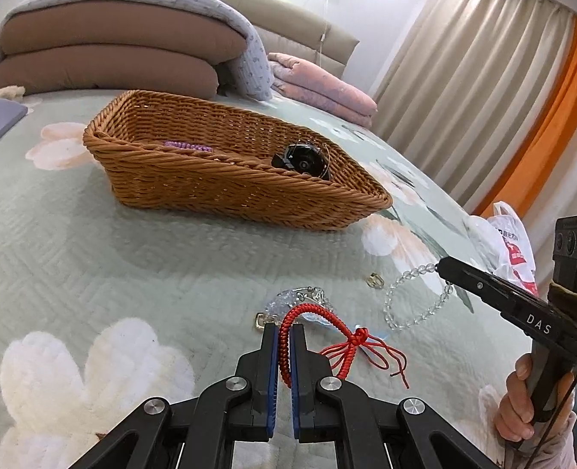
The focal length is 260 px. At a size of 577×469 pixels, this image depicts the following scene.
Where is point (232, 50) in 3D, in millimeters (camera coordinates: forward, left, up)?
(541, 136, 469)

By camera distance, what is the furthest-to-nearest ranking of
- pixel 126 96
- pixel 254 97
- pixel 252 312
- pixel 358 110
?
pixel 358 110, pixel 254 97, pixel 126 96, pixel 252 312

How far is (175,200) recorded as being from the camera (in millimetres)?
197

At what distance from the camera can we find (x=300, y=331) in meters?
0.108

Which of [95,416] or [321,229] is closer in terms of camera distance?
[95,416]

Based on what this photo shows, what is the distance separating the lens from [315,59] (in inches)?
63.59

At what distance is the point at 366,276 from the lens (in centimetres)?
25.0

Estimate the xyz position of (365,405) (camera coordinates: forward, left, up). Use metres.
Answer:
(0.062, -0.022, -0.048)

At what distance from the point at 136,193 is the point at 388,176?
2.087ft

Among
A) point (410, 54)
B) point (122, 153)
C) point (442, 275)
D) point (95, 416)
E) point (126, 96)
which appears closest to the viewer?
point (95, 416)

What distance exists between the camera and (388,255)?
0.304 metres

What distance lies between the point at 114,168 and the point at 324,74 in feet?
4.385

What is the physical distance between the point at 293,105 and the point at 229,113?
0.804 m

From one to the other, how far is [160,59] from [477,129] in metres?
1.807

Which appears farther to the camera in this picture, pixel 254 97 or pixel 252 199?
pixel 254 97

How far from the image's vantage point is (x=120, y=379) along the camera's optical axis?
0.314 ft

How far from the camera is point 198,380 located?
0.378 feet

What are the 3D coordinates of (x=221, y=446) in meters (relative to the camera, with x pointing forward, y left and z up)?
(0.047, 0.016, -0.050)

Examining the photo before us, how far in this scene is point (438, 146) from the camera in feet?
5.238

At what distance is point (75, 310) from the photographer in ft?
0.355

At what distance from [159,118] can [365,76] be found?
233.9 centimetres

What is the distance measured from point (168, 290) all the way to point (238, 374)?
88 millimetres

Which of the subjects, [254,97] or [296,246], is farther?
[254,97]
